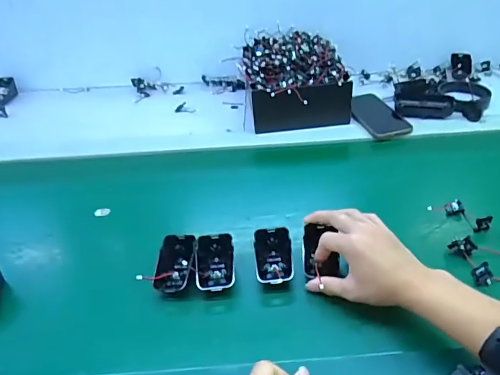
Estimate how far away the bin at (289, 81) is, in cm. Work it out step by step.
Opposite edges: (244, 81), (352, 81)
True size ≈ 20.9 cm
Apparent size = 352 − 244 = 108 px
Focal length ≈ 410 px
Depth = focal length × true size ÷ apparent size = 410 × 20.9 ÷ 108 = 79.3 cm
